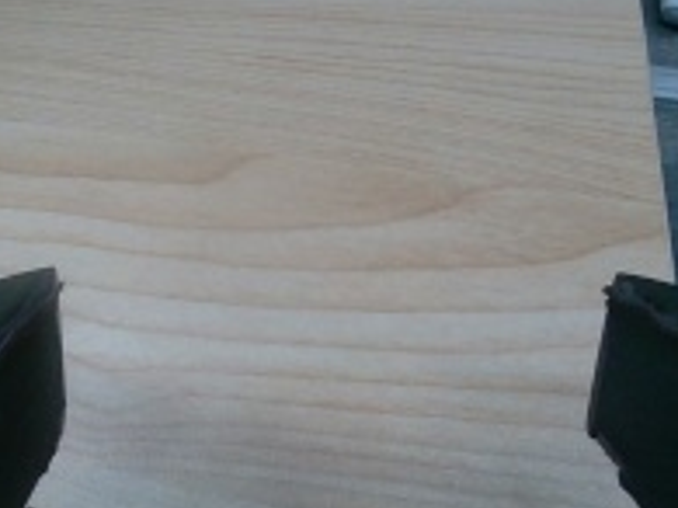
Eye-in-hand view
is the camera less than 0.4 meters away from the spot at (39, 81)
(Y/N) Y.
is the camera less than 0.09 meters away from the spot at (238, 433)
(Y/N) N.
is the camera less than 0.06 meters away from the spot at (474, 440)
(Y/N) N.
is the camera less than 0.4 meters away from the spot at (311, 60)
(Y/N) Y.
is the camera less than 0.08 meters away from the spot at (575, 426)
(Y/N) N.
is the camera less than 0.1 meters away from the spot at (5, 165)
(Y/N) N.
